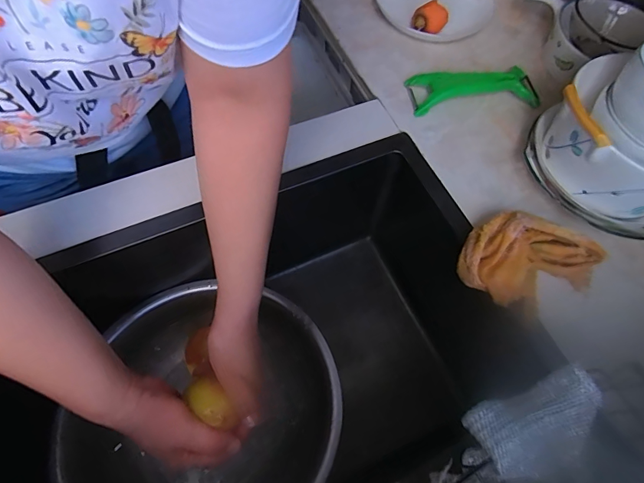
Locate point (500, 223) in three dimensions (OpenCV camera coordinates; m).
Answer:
(0.186, -0.019, 0.396)

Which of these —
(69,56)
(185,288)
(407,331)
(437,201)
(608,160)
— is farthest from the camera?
(407,331)

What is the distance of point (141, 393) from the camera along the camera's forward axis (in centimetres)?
35.8

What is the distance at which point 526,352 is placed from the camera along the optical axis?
1.416 ft

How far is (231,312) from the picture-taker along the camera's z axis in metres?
0.372

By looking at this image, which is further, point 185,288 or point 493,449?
point 185,288

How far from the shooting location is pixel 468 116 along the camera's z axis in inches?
20.69

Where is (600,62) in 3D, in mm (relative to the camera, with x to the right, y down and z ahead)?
(305, -196, 416)

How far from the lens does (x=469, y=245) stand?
0.403 m

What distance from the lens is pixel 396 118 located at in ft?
1.670

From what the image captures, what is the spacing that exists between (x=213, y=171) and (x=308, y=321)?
240 millimetres

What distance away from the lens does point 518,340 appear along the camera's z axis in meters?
0.437

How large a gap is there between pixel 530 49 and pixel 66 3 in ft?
2.012

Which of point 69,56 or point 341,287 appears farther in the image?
point 341,287

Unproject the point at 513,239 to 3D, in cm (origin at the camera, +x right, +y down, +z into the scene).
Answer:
(19.2, -0.2, 38.2)

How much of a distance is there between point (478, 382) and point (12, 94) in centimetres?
55.5

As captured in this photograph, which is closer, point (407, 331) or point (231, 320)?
point (231, 320)

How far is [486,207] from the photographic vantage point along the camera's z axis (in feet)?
1.483

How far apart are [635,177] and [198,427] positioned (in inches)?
18.55

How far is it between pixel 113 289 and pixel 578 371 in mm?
574

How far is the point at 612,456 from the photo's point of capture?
27.5 centimetres

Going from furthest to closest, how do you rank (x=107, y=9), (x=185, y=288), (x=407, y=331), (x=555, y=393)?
(x=407, y=331)
(x=185, y=288)
(x=555, y=393)
(x=107, y=9)

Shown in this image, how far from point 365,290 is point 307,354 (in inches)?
6.34
